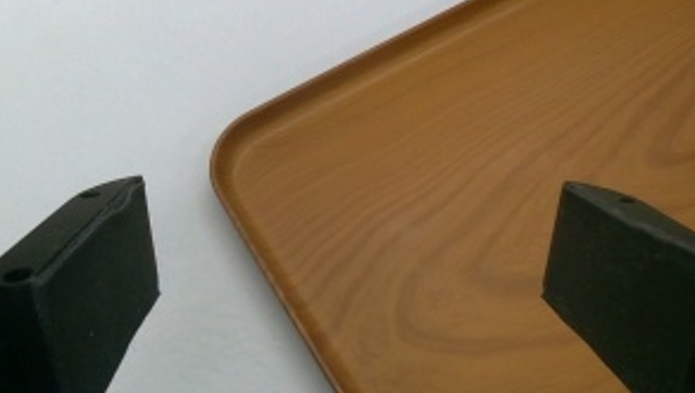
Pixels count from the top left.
What is the distance between the camera and point x=234, y=382 in millimetres? A rough figure will do. Number only.
Answer:
202
Depth-wise, how much farther is point x=560, y=175 than point x=596, y=213 in millimetres? A rough figure will do. Number only.
Answer:
156
Which is closest to the camera between point x=650, y=277 and point x=217, y=172?
Answer:
point x=650, y=277
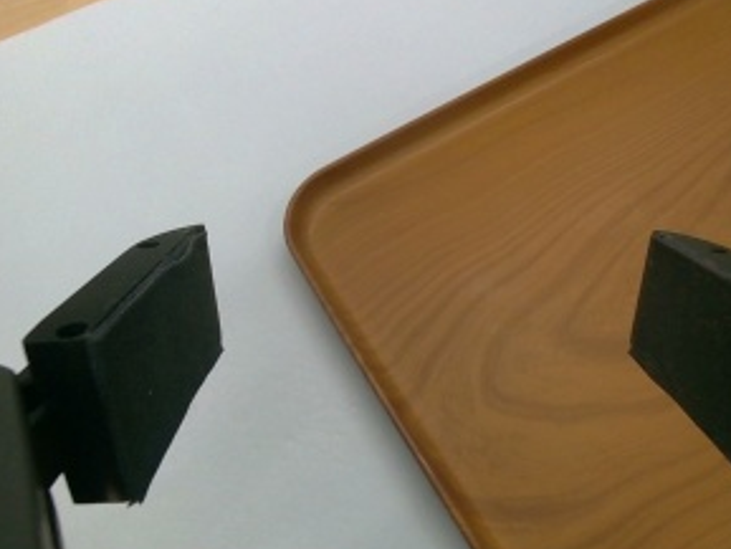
What is the distance between the camera and point x=112, y=99 in millimetres? A rough figure will do. Number only.
Answer:
318
Depth-wise, how much farther is point x=21, y=216 than point x=727, y=282 in millimetres? A rough figure will do. Number only.
Answer:
204
Which is closest to the camera between point x=314, y=446 and point x=648, y=127?
Answer:
point x=314, y=446
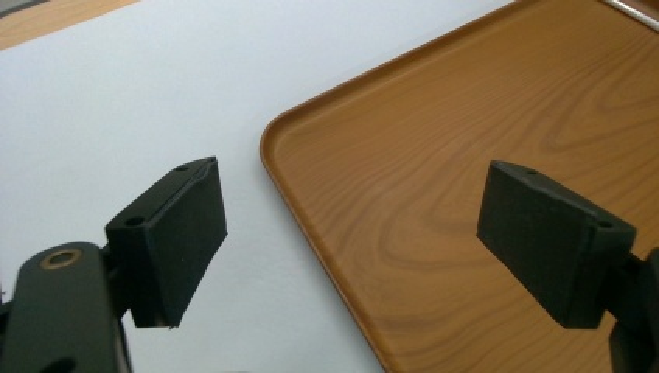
What is the distance between the camera and point x=596, y=353 in millimetres? A rough figure will do. Number only.
Answer:
183
Depth-wise, how much farther is point x=369, y=48 than point x=330, y=196 in millimetres? A rough figure will do. Number only.
Answer:
67
Which is closest to the camera between point x=310, y=308 and point x=268, y=193?
Answer:
point x=310, y=308
